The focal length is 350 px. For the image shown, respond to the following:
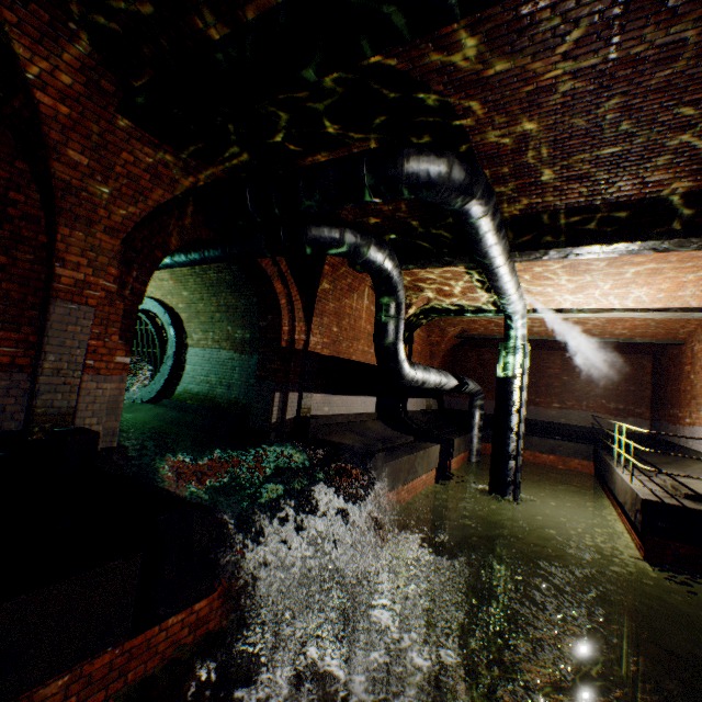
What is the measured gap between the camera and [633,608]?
7410mm

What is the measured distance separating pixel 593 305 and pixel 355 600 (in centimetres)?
946

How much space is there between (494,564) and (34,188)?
1277 centimetres

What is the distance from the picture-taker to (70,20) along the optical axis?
10.2 feet

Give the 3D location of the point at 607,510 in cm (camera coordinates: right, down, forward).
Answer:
(733, 457, 1005)

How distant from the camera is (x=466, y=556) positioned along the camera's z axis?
13641mm

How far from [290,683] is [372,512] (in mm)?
2900

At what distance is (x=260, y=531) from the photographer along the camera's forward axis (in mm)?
4281

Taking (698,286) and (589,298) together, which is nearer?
(698,286)

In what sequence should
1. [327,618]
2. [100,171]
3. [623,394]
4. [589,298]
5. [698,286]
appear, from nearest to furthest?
[100,171] < [327,618] < [698,286] < [589,298] < [623,394]

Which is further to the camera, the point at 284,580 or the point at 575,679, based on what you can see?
the point at 575,679

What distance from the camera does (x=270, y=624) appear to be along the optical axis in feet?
16.3

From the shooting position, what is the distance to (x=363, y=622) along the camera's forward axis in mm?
7117

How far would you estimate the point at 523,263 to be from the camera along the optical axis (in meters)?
7.85

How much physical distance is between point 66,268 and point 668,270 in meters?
10.8

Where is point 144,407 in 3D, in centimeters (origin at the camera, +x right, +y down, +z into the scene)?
(-638, 174, 1083)

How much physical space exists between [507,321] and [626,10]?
28.7 feet

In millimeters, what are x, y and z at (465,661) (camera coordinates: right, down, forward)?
(2870, 7787, 8789)

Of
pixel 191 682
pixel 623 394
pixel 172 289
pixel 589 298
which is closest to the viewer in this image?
pixel 191 682

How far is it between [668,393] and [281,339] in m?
15.6

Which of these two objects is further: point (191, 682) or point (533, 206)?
point (533, 206)

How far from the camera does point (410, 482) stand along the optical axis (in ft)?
29.9

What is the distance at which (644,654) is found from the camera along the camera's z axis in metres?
6.75
